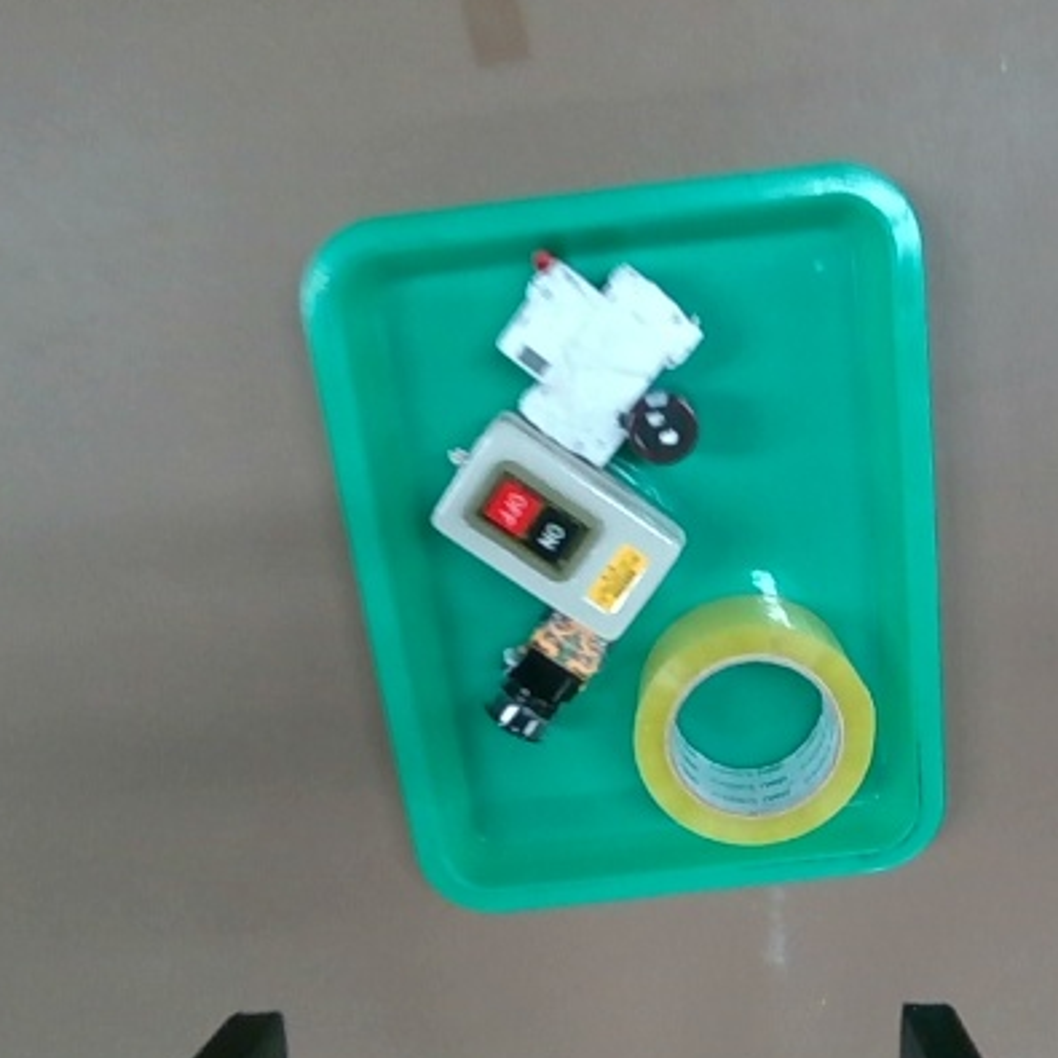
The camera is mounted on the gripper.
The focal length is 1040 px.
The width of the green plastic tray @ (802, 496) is ten inches.
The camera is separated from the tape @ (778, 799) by twenty inches.
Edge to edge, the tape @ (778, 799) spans four inches.
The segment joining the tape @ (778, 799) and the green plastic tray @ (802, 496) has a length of six inches.
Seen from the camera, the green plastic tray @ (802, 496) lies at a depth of nineteen inches.
